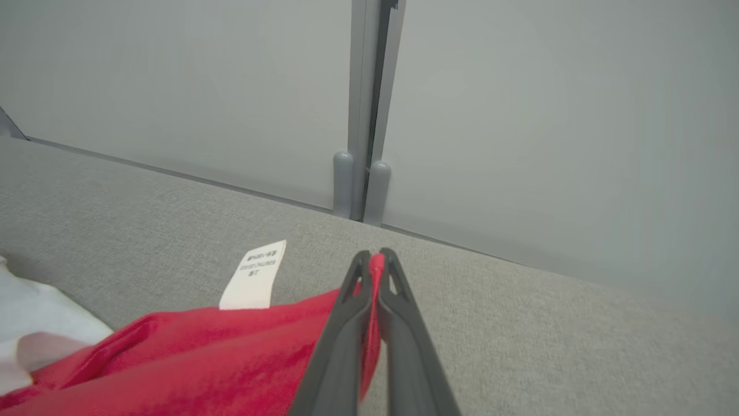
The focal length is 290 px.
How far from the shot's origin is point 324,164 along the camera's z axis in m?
0.547

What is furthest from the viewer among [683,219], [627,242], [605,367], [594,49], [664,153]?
[627,242]

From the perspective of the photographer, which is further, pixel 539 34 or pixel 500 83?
pixel 500 83

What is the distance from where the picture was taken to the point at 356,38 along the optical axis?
1.254 ft

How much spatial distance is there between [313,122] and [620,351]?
48.3cm

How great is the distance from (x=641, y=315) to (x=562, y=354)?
0.298ft

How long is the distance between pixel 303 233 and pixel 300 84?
12.52 inches

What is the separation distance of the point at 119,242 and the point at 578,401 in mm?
322

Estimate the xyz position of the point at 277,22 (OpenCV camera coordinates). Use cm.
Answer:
(-12.9, -28.8, 38.9)

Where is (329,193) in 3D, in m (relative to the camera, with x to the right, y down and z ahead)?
(-0.085, -0.079, 0.602)

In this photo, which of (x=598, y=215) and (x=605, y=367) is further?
(x=598, y=215)

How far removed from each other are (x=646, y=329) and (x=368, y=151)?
43.4 cm

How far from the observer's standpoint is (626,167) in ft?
1.331

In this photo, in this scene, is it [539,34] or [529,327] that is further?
[539,34]

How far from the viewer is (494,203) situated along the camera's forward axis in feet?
1.674

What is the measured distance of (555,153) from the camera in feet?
1.380

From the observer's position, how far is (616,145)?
0.389 m

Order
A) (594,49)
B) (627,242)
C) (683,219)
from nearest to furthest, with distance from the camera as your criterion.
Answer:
(594,49) → (683,219) → (627,242)

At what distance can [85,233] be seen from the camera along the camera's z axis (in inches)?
8.16

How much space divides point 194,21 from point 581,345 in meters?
0.601

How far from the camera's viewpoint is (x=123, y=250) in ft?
0.653

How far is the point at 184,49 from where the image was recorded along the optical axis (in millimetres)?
446

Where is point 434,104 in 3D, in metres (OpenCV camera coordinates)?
(0.094, -0.186, 0.417)
